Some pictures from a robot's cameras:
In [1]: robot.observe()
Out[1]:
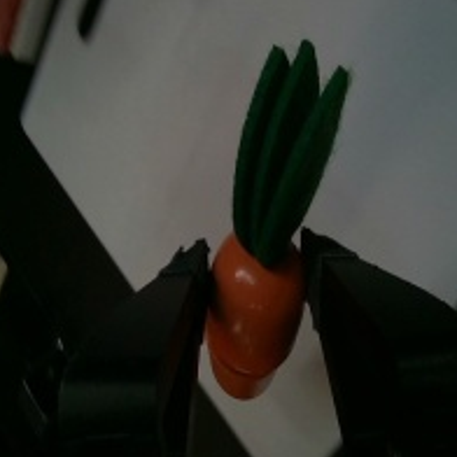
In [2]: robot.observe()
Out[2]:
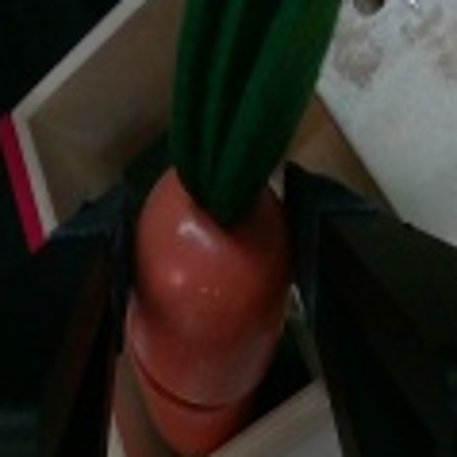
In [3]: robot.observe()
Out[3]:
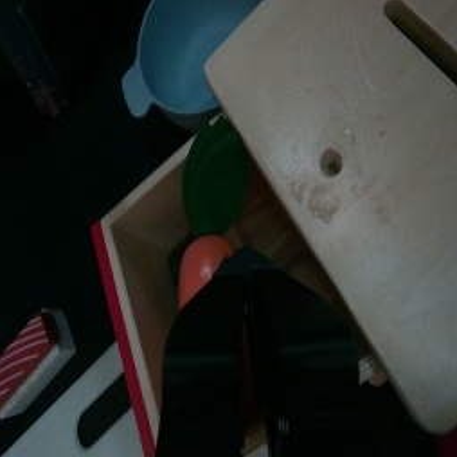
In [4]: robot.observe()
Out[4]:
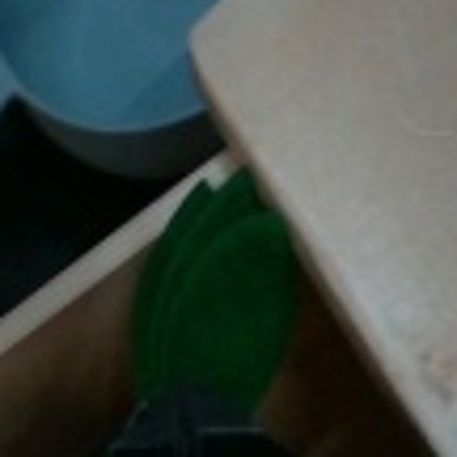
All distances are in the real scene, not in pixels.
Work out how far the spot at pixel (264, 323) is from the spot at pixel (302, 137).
3.0 cm

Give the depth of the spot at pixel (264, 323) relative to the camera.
14.0 cm

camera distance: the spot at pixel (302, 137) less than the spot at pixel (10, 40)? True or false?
True

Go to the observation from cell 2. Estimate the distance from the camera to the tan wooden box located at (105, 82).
20.9 cm

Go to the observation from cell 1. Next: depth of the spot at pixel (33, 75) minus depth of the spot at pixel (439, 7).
15.8 cm

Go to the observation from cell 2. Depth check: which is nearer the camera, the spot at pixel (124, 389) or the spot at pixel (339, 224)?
The spot at pixel (339, 224)

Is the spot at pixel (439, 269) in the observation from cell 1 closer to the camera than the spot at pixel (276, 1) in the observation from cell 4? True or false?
False

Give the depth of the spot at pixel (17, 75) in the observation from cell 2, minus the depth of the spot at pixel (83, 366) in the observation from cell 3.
7.3 cm

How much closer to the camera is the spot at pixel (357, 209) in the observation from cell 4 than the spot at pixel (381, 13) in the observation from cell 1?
8.8 cm

